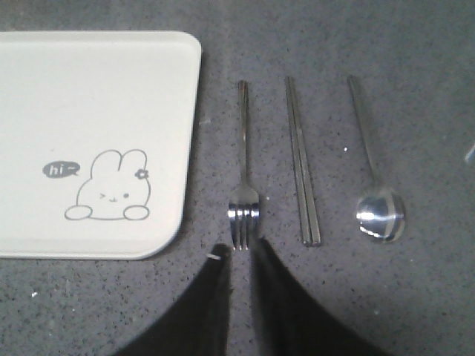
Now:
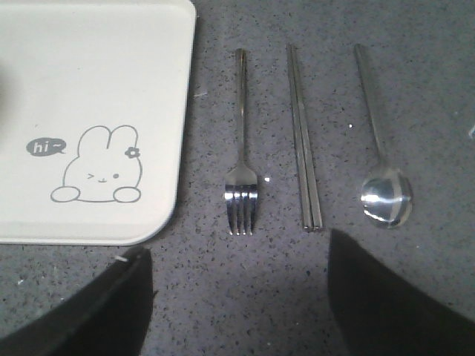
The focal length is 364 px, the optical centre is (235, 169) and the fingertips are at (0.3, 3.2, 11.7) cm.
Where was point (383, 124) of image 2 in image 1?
[376, 147]
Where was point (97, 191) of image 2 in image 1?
[108, 210]
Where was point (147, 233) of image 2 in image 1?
[154, 248]
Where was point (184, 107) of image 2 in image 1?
[190, 132]
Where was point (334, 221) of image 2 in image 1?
[331, 236]
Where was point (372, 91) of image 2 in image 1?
[365, 118]
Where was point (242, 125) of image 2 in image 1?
[244, 149]
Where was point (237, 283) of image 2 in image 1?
[240, 295]
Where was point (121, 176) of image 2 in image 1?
[131, 195]
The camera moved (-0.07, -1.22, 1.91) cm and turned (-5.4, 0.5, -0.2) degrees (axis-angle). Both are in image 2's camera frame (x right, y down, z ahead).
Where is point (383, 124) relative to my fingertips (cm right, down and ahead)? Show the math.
Same point in image 1: (376, 147)
Lens distortion: small
Corrected for the turn = (376, 147) rotated by (5.4, -0.5, 0.2) degrees = (374, 113)
Parallax in y = 113 - 124 = -11 px
Pixels from centre = 113 - 169 = -56 px
Depth = (focal length * move down - pixels from centre * move ahead) / parallax = (364 * (-1.22) - (-56) * 1.91) / (-11) = (-444.08 - (-106.96)) / (-11) = -337.12 / (-11) = 30.6 cm
Right of the camera = (x - centre x) * depth / focal length = (383 - 235) * 30.6 / 364 = 12.4 cm
Down from the camera = (y - centre y) * depth / focal length = (124 - 169) * 30.6 / 364 = -3.8 cm
From the fingertips = (right, down, depth) - fingertips = (12.4, -3.8, 30.6) - (0.3, 3.2, 11.7) = (12.1, -7.0, 18.9) cm
If I closed now, would that point be between the fingertips? no
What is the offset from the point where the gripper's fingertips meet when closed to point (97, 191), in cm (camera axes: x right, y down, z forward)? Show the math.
Same point in image 1: (108, 210)
Lens distortion: small
Corrected for the turn = (108, 210) rotated by (5.4, -0.5, 0.2) degrees = (105, 175)
Parallax in y = 175 - 191 = -16 px
Pixels from centre = 175 - 169 = 6 px
Depth = (focal length * move down - pixels from centre * move ahead) / parallax = (364 * (-1.22) - 6 * 1.91) / (-16) = (-444.08 - 11.46) / (-16) = -455.54 / (-16) = 28.5 cm
Right of the camera = (x - centre x) * depth / focal length = (97 - 235) * 28.5 / 364 = -10.8 cm
Down from the camera = (y - centre y) * depth / focal length = (191 - 169) * 28.5 / 364 = 1.7 cm
From the fingertips = (right, down, depth) - fingertips = (-10.8, 1.7, 28.5) - (0.3, 3.2, 11.7) = (-11.1, -1.5, 16.8) cm
If I closed now, would that point be between the fingertips? no
